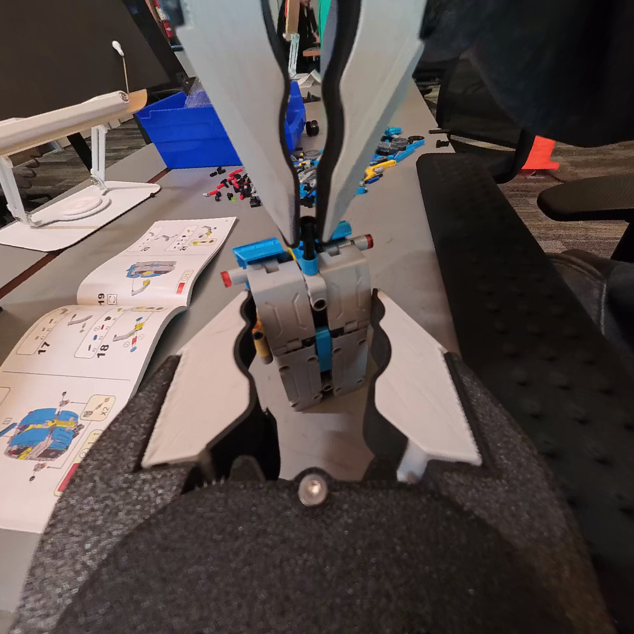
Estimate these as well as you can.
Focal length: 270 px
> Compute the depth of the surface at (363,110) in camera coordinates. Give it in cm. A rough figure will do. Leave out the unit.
8
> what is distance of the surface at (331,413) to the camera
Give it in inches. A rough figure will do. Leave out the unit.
8
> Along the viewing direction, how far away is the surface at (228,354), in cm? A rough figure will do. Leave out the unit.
9
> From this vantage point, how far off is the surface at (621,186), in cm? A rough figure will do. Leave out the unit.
36
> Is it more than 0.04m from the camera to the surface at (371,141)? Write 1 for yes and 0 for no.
1
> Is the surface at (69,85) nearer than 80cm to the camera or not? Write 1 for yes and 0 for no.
1
